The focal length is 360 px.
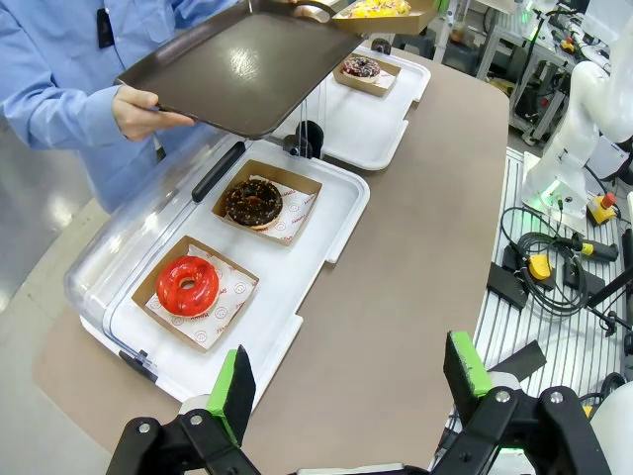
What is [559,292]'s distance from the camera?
719 mm

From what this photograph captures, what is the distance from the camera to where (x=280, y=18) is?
0.548 meters

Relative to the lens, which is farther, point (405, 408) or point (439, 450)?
point (439, 450)

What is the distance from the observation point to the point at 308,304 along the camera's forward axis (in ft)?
1.699

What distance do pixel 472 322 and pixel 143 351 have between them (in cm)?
48.2

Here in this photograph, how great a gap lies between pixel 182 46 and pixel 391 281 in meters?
0.497

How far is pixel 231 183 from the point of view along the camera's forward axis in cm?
58.6

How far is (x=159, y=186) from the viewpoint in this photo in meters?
0.384

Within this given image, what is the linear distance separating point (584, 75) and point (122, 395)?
1.133 metres

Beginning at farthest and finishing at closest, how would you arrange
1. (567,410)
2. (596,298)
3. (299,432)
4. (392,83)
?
(392,83)
(596,298)
(299,432)
(567,410)

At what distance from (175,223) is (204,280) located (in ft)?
0.458

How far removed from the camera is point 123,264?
34.3cm

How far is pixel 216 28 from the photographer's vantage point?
0.513 meters

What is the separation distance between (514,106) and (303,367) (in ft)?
7.926

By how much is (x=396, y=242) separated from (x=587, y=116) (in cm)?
62.3

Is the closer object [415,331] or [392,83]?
[415,331]

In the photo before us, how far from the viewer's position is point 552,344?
64.8cm

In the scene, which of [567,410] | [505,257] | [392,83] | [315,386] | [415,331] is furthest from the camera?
[392,83]

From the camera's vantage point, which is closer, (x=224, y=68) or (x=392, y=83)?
(x=224, y=68)

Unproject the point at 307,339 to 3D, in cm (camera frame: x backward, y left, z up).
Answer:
(-49.0, 1.1, -13.7)

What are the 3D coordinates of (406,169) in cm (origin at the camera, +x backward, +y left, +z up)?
(-67.8, -17.8, 14.1)

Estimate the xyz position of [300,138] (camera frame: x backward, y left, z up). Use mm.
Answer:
(-601, 26, 179)

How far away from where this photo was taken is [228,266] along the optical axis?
525 mm
